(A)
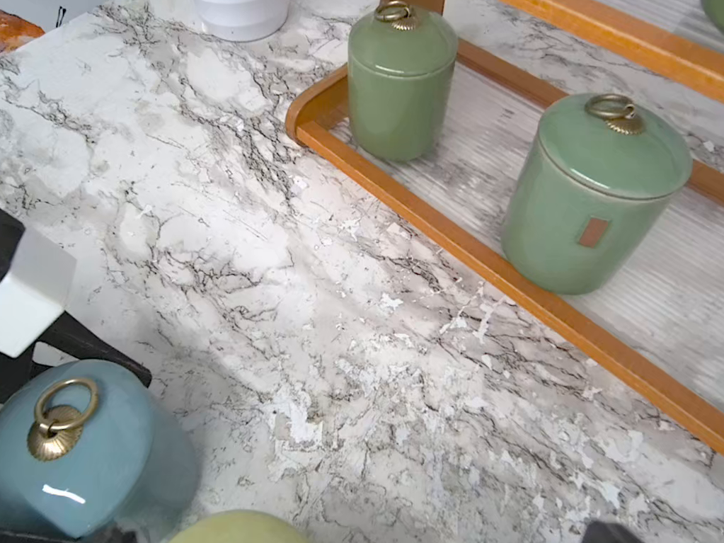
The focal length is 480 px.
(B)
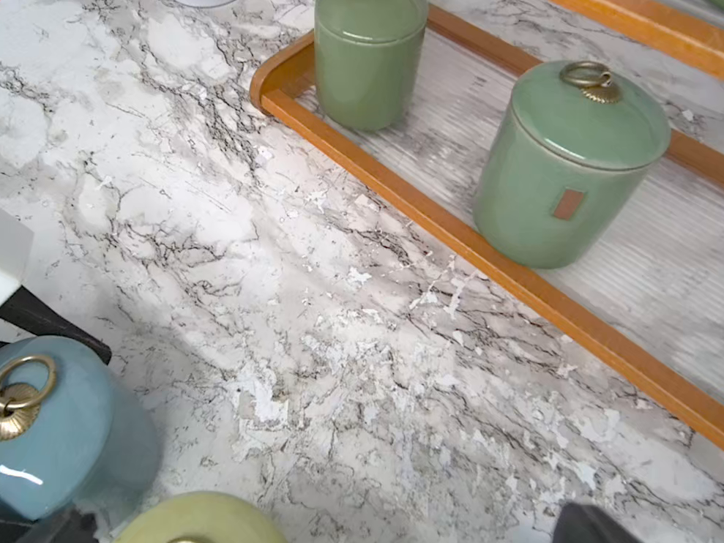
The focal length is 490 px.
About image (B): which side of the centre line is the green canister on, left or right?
Right

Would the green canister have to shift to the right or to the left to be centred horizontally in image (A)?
Left

